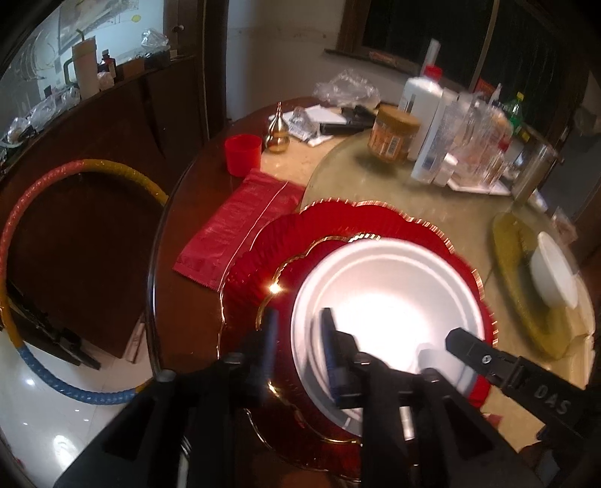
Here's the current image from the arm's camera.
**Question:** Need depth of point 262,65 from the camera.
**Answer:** 117.1cm

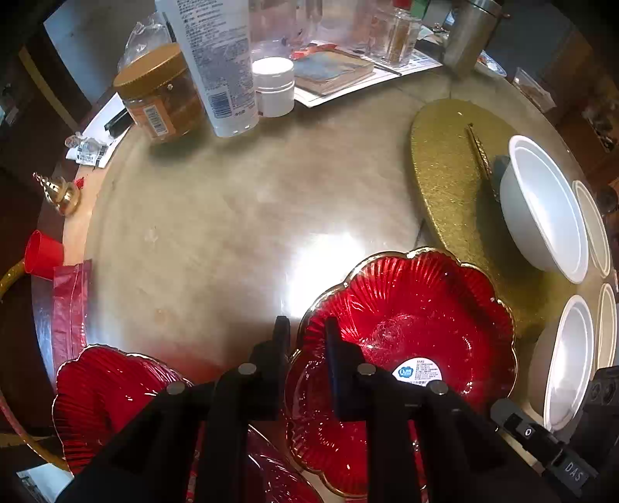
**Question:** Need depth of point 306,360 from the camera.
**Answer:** 11.2cm

